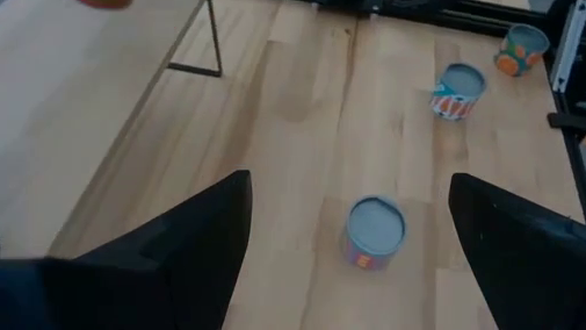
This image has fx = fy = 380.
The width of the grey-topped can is 6.5 centimeters.
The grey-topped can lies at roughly 39.4 centimeters from the camera.
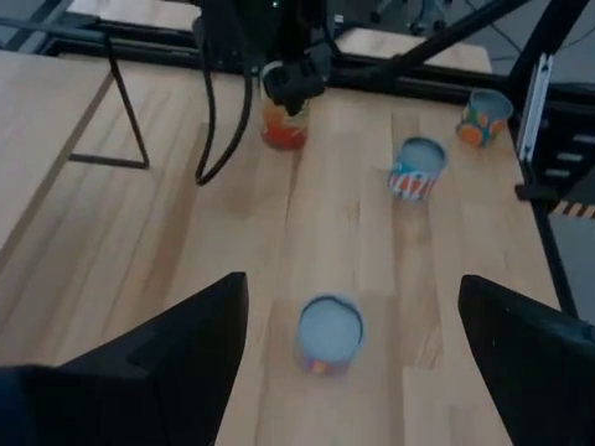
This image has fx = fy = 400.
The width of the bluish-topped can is 6.3 centimeters.
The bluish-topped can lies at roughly 37.3 centimeters from the camera.
